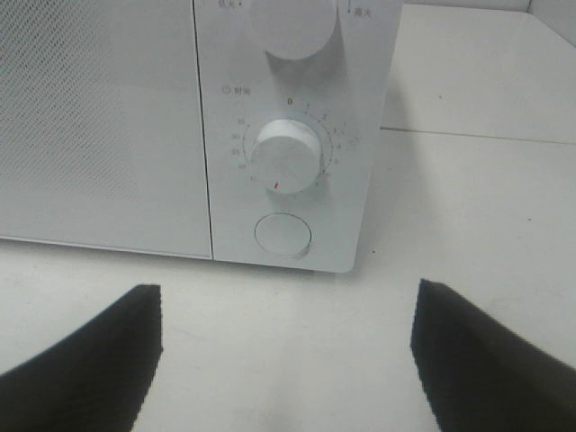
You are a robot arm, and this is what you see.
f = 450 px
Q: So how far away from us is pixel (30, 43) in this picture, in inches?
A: 8.9
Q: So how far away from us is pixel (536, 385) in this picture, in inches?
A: 2.8
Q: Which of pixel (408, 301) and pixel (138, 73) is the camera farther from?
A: pixel (408, 301)
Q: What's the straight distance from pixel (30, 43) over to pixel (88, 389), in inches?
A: 8.2
